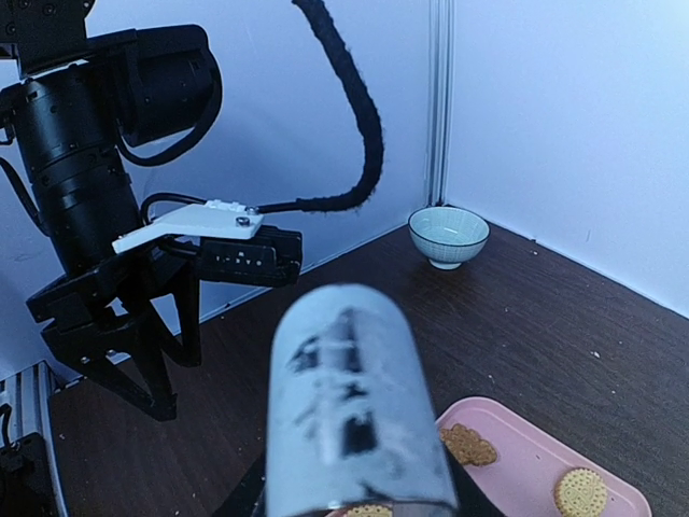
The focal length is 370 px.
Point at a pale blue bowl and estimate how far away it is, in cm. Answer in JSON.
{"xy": [450, 223], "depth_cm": 51.8}
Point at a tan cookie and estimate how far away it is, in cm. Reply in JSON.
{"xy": [579, 490], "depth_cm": 21.2}
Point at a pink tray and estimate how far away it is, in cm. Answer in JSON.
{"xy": [520, 481], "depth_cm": 23.7}
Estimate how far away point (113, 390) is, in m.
0.166
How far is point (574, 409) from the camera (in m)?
0.291
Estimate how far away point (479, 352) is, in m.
0.367
